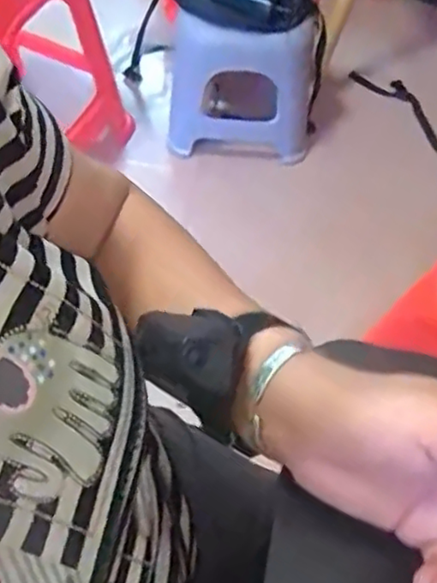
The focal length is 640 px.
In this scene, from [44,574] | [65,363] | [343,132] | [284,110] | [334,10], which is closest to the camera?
[44,574]

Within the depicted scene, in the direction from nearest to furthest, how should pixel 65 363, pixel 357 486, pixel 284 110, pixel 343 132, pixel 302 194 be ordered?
pixel 65 363, pixel 357 486, pixel 284 110, pixel 343 132, pixel 302 194

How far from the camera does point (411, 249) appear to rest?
5.558ft

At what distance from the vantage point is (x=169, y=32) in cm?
143.1

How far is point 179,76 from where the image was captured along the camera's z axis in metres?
1.33

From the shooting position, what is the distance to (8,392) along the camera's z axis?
0.764 feet

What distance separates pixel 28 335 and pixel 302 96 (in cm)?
114.7

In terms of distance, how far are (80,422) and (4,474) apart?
0.04m

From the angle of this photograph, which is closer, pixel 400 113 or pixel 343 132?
pixel 400 113

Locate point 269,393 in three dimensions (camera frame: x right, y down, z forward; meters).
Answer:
(0.023, 0.046, 0.289)

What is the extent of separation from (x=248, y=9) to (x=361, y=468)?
1059 mm

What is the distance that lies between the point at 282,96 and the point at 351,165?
1.736ft

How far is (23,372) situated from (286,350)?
0.12 m

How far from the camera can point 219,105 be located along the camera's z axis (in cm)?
154.6

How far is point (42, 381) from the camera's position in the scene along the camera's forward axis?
24.4 centimetres

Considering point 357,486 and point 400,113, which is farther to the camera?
point 400,113

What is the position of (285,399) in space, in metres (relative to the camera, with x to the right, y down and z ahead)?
(0.030, 0.048, 0.282)

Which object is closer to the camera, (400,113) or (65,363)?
(65,363)

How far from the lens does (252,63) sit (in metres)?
1.20

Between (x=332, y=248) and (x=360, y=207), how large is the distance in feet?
0.53

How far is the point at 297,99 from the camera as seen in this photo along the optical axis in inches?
50.12

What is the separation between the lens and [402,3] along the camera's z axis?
1.78 metres

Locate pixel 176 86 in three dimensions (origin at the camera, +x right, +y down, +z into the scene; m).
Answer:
(-0.087, -0.431, 1.338)
